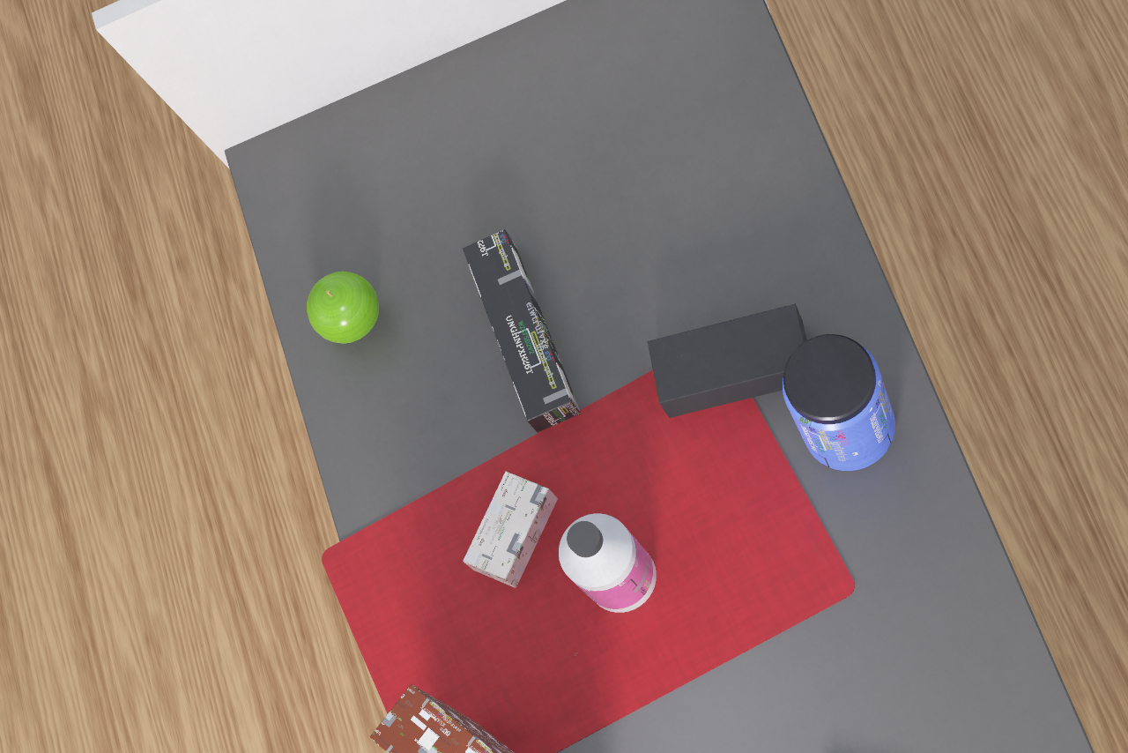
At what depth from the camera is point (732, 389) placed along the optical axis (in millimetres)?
1921

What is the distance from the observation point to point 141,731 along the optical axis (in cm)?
296.4

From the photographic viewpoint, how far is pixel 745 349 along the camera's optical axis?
1918 millimetres

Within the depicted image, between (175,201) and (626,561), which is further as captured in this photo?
(175,201)

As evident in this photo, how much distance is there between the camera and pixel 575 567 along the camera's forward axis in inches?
71.50

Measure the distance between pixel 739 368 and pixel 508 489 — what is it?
0.249 meters

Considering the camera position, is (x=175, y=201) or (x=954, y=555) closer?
(x=954, y=555)

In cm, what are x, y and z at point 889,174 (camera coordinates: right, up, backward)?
(47.3, 29.4, -295.4)

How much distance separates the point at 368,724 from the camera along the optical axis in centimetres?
288.0

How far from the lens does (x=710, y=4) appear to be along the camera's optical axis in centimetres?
210.6

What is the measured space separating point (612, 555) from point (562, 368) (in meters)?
0.261

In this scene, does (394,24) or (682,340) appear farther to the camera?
(394,24)

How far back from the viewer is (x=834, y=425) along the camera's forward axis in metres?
1.782

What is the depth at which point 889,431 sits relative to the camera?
1.874 meters

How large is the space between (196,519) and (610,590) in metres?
1.355

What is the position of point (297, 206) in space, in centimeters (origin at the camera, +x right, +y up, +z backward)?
(-28.2, 17.9, -215.2)

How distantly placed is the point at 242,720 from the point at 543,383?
1.165 metres
